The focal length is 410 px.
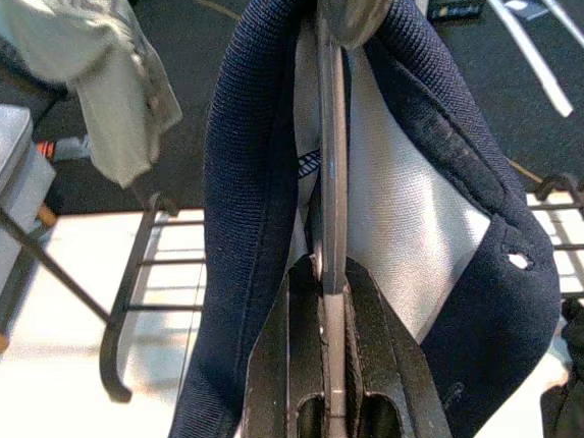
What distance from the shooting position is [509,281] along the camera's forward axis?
10.8 centimetres

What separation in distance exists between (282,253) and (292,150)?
26mm

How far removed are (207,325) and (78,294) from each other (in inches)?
28.10

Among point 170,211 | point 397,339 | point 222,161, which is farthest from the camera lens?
point 170,211

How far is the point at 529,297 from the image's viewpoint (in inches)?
4.26

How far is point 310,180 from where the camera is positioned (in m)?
0.104

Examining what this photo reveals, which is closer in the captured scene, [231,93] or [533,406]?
[231,93]

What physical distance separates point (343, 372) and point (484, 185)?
65 millimetres

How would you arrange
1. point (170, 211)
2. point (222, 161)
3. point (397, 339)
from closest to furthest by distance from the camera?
point (397, 339), point (222, 161), point (170, 211)

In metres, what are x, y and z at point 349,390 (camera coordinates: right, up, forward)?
(0.010, -0.029, 0.070)

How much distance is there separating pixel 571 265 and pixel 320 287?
3.511 ft

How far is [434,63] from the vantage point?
3.87 inches

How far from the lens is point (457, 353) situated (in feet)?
0.382

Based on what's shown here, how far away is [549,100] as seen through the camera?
4.173 feet

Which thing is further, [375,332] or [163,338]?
[163,338]

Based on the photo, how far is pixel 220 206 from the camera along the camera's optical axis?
10.4cm

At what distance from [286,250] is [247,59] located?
47 mm

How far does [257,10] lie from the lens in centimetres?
8.4

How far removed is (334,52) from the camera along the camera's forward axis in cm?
7.7

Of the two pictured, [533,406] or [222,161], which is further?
[533,406]

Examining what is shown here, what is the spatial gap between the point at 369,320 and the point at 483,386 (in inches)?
2.58

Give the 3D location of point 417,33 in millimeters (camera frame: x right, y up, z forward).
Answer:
(29, 43, 94)

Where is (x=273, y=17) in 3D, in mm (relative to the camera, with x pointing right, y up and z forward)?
(-4, 40, 82)
